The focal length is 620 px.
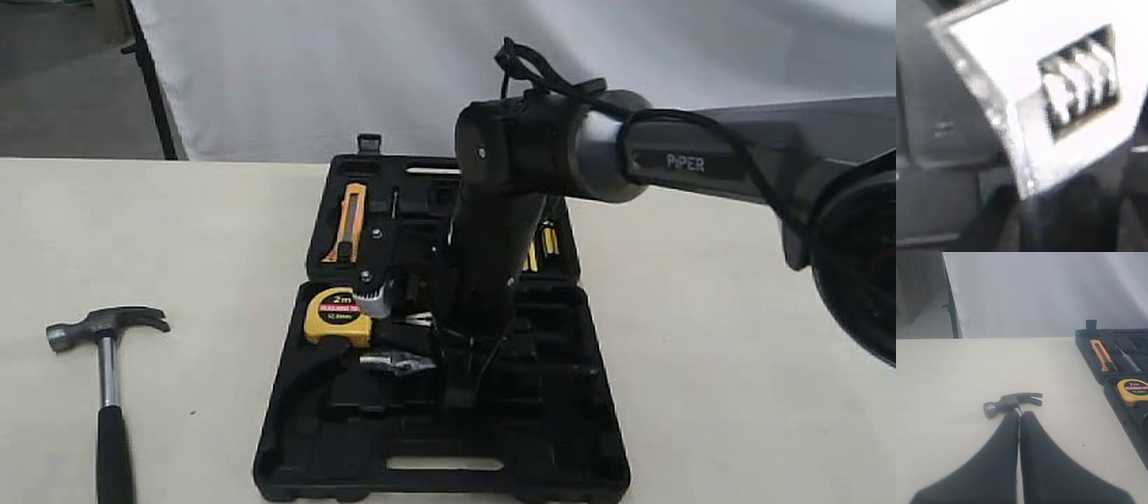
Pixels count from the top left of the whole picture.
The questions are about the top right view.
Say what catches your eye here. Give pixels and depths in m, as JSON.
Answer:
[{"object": "wrench", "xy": [1080, 57], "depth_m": 0.096}]

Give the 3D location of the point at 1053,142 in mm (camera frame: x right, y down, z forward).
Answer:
(5, 3, 97)

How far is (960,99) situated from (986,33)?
1.07 inches

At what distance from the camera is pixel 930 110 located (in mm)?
113

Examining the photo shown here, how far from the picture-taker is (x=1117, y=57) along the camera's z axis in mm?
99

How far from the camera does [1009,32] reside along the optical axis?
0.089m

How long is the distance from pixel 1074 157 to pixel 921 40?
3.4cm

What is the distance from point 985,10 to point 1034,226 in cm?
3.6

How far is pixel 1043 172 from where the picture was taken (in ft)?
0.320

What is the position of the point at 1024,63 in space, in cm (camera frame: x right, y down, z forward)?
(0.0, -0.9, 9.1)

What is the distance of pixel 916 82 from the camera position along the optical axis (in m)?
0.112

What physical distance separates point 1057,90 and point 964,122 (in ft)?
0.084

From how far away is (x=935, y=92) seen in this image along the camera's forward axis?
0.112 m

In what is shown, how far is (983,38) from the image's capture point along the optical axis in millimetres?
87

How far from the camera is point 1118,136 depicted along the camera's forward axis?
103 millimetres

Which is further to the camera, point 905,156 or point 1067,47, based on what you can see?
point 905,156
